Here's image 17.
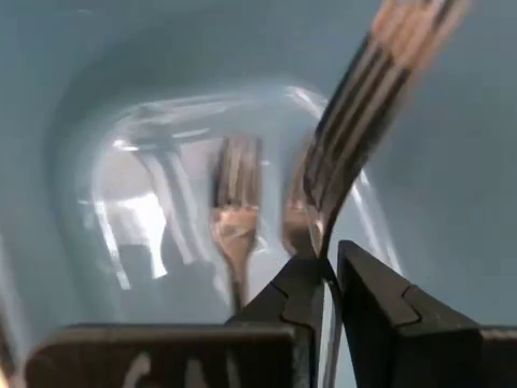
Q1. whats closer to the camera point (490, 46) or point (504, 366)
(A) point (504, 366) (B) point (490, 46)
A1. A

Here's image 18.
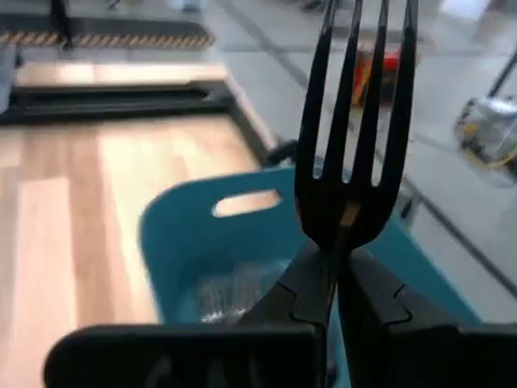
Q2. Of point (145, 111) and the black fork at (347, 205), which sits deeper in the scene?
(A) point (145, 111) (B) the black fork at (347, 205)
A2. A

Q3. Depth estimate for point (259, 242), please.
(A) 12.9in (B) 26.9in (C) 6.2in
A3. A

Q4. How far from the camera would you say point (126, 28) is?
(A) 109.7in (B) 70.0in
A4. A

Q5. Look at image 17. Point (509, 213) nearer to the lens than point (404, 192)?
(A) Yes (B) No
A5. A

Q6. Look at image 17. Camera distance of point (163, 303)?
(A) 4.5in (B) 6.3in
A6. B

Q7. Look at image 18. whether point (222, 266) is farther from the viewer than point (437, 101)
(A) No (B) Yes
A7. A

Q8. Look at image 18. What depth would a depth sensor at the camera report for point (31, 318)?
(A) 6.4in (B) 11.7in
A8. B

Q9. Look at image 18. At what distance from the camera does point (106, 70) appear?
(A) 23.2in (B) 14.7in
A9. A

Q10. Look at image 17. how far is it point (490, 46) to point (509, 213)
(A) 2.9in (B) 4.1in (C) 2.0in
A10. A

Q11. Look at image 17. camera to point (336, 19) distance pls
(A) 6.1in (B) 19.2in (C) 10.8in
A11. A

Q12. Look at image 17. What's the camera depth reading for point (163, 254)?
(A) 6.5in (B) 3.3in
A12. A

